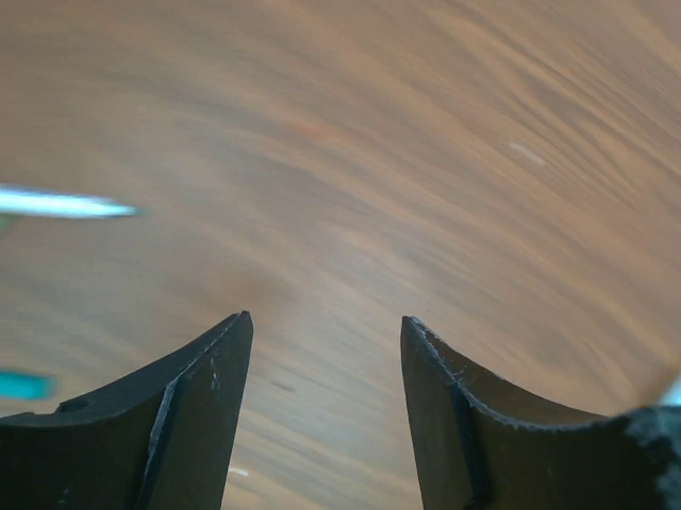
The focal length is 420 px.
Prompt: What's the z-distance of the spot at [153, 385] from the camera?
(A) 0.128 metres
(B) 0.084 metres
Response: B

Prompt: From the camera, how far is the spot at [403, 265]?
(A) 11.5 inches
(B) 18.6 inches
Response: A

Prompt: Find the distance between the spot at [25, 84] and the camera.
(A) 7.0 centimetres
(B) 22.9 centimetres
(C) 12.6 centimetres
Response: B

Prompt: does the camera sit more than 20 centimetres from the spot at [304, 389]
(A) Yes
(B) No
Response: A

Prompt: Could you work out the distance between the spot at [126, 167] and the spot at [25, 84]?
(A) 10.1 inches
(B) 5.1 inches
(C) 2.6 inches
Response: C

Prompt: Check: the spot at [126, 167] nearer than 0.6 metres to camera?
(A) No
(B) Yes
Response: B

